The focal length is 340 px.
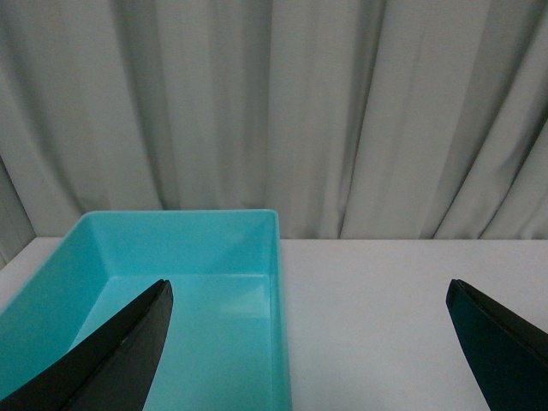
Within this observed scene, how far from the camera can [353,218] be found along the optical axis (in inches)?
20.63

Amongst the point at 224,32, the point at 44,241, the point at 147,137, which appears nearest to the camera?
the point at 224,32

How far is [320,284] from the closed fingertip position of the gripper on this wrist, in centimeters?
37.0

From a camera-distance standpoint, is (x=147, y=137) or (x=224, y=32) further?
(x=147, y=137)

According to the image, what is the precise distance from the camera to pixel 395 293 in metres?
0.448

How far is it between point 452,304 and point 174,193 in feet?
1.472

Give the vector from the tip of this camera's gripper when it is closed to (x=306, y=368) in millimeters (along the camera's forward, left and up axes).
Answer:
(256, -25, -145)

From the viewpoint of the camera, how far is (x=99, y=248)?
0.436 metres

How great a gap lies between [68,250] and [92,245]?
0.042 meters

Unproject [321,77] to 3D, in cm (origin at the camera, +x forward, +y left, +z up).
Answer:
(40.4, -5.7, 15.8)

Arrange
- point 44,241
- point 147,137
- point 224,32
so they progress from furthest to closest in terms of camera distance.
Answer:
point 44,241
point 147,137
point 224,32

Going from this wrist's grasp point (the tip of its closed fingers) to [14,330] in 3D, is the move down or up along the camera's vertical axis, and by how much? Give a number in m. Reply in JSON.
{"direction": "down", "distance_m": 0.083}

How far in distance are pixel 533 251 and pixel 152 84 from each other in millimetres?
607

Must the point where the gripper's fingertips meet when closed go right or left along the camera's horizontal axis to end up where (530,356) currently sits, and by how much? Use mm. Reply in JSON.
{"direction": "right", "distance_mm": 45}

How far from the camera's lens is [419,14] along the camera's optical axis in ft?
1.182

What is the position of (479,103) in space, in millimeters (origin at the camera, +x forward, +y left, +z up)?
(431, -261, 137)

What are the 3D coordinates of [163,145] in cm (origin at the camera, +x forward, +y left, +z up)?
(46.4, 15.0, 8.8)

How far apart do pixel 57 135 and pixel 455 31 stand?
1.652 feet

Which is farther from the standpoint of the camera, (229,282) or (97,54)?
(229,282)

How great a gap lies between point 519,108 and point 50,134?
600mm

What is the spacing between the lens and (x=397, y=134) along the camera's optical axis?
43.6 centimetres

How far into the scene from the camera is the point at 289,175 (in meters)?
0.480

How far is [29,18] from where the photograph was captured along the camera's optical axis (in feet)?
1.243

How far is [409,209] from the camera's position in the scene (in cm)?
51.0

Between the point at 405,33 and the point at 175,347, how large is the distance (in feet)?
1.397

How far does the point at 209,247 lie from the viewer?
0.443 m
